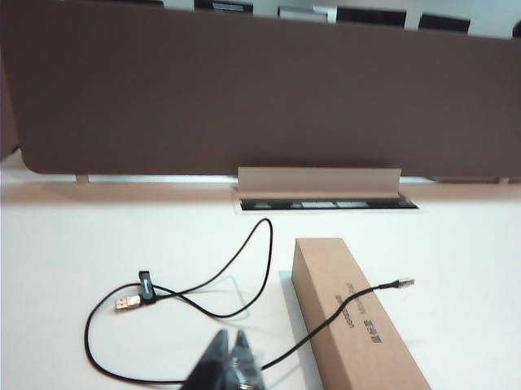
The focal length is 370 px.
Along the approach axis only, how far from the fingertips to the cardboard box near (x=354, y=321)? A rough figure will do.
~19 centimetres
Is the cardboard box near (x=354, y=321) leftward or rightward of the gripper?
right
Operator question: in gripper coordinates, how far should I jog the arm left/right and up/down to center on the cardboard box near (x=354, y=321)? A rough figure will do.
right by 9 centimetres, down by 20 centimetres
